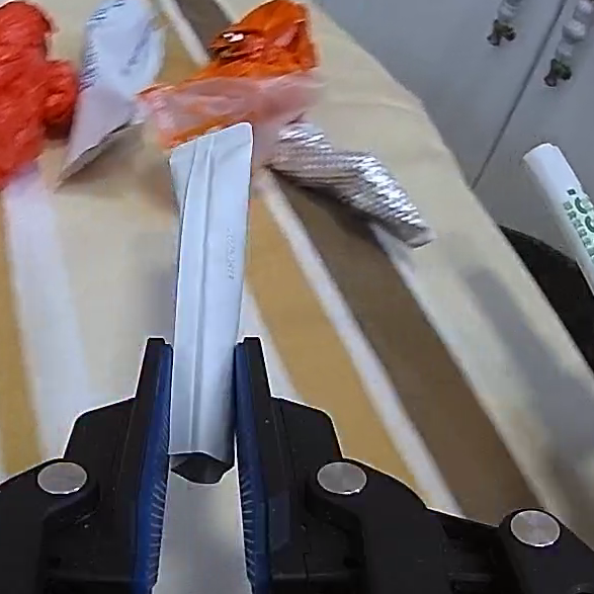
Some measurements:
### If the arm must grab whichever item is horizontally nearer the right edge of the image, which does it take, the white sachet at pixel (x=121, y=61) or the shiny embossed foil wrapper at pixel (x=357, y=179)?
The shiny embossed foil wrapper.

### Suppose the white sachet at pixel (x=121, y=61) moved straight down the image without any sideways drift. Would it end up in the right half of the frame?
No.

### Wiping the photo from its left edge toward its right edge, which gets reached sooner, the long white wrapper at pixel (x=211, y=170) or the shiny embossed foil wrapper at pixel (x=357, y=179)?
The long white wrapper.

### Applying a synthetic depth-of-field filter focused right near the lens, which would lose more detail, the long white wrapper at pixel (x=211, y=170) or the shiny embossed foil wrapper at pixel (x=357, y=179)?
The shiny embossed foil wrapper.

